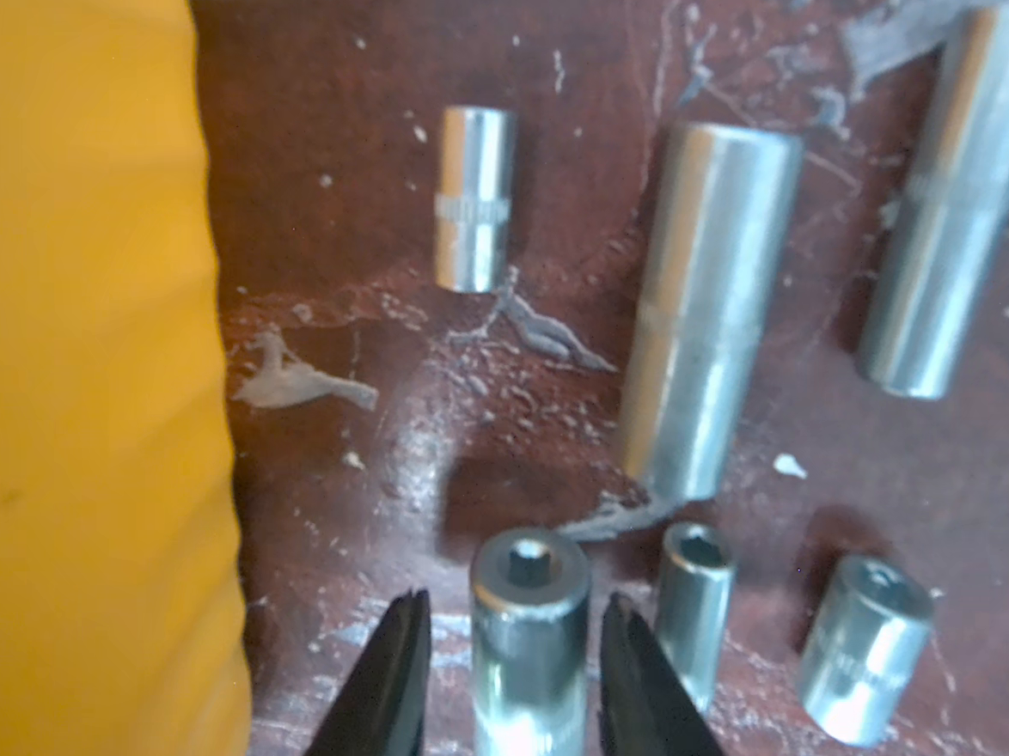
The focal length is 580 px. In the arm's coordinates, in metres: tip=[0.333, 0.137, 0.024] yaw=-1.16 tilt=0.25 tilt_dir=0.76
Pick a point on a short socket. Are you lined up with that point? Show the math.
Short socket: pixel (479, 133)
Going straight down, the gripper lands at: (512, 626)
Error right in the picture ≈ -0.005 m
Error up in the picture ≈ 0.073 m
Picture right, in the arm's axes = (cos(yaw), sin(yaw)) = (cos(-1.16), sin(-1.16)) = (0.399, -0.917)
Picture up, in the arm's axes = (-sin(yaw), cos(yaw)) = (0.917, 0.399)
Move = error right × picture right + error up × picture up = -0.005 × (0.399, -0.917) + 0.073 × (0.917, 0.399) = (0.065, 0.034) m
New position = tip + move = (0.333, 0.137) + (0.065, 0.034) = (0.398, 0.171) m
Distance to move = √(0.065² + 0.034²) = 0.073 m
Lined up (within 0.02 m)? 0.073 ≥ 0.02, so no
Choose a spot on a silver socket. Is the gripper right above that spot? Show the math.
Silver socket: pixel (530, 573)
Going straight down, the gripper lands at: (512, 626)
Error right in the picture ≈ 0.002 m
Error up in the picture ≈ 0.008 m
Picture right, in the arm's axes = (cos(yaw), sin(yaw)) = (cos(-1.16), sin(-1.16)) = (0.399, -0.917)
Picture up, in the arm's axes = (-sin(yaw), cos(yaw)) = (0.917, 0.399)
Move = error right × picture right + error up × picture up = 0.002 × (0.399, -0.917) + 0.008 × (0.917, 0.399) = (0.008, 0.001) m
New position = tip + move = (0.333, 0.137) + (0.008, 0.001) = (0.341, 0.138) m
Distance to move = √(0.008² + 0.001²) = 0.008 m
Lined up (within 0.02 m)? 0.008 < 0.02, so yes
